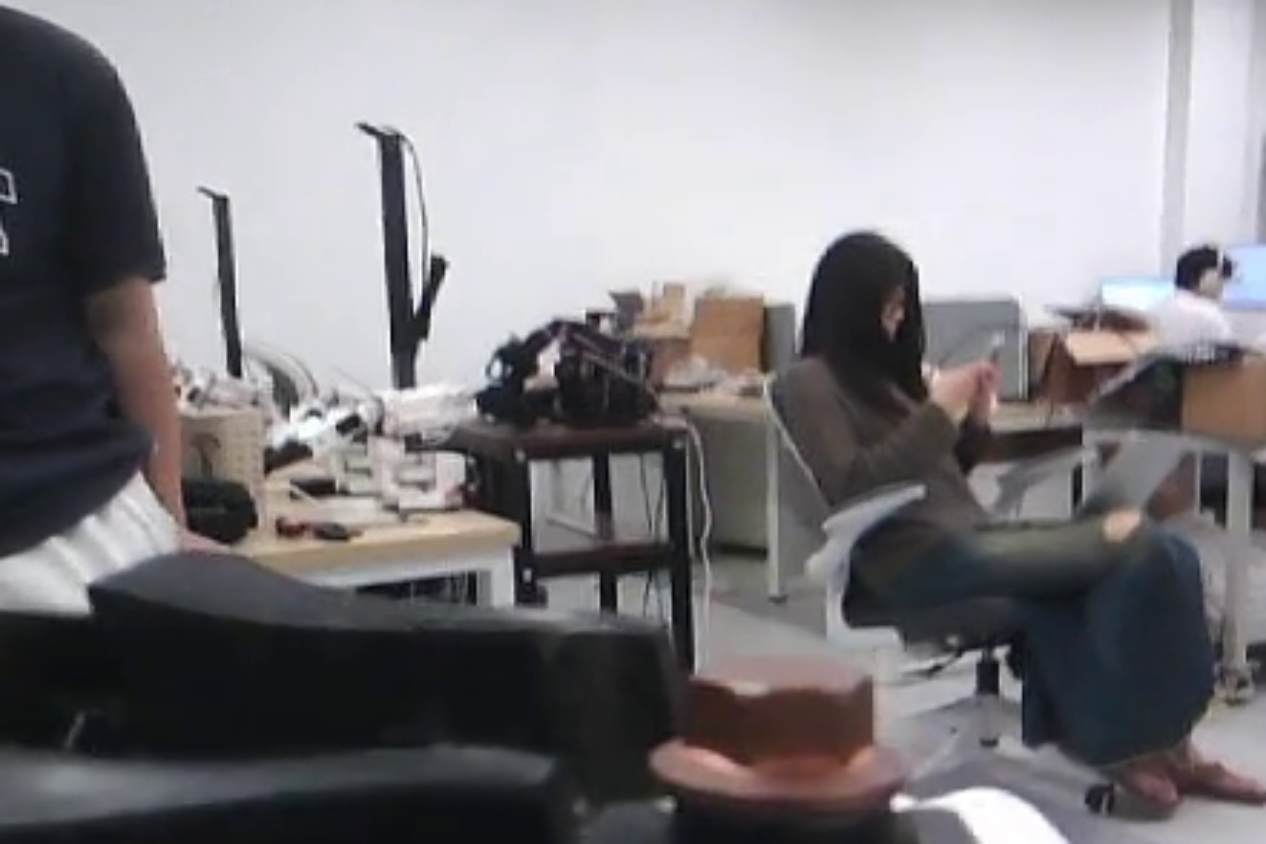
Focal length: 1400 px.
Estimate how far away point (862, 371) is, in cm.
254.5
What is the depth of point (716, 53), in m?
4.28
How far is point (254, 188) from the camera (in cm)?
363.5
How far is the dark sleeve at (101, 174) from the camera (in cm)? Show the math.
Real size ≈ 21.6 cm
Opposite edges: (83, 62), (120, 283)
Size in the image = √((120 - 83)² + (283 - 62)²) = 224 px
Distance from the camera = focal length · real size / size in the image = 1400 · 21.6 / 224 = 135.0 cm
